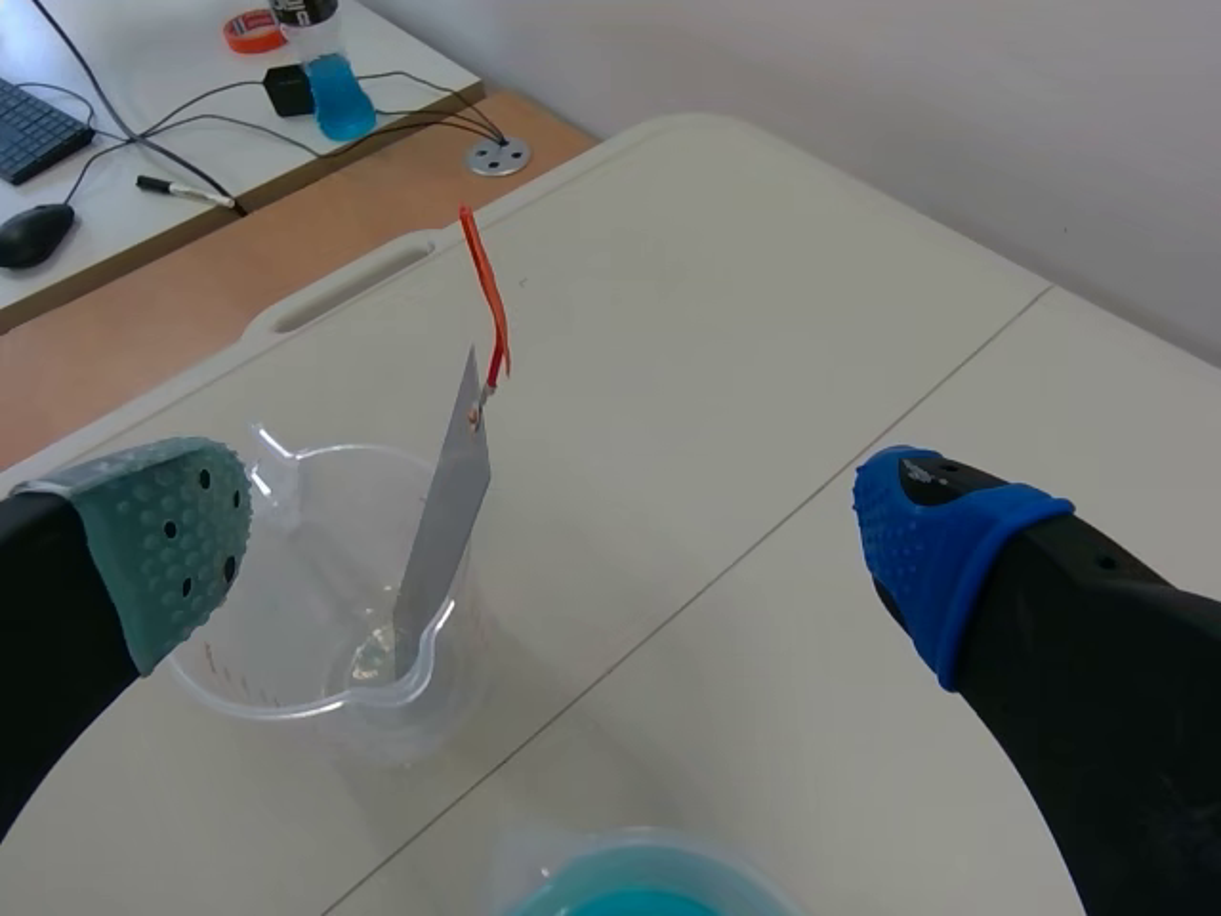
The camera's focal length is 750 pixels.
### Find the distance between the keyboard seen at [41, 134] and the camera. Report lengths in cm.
about 91.0 cm

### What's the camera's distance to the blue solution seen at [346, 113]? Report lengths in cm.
about 88.9 cm

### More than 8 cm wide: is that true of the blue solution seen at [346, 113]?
no

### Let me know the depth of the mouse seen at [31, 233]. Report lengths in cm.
about 78.5 cm

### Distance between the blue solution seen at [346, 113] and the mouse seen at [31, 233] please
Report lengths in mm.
about 361 mm

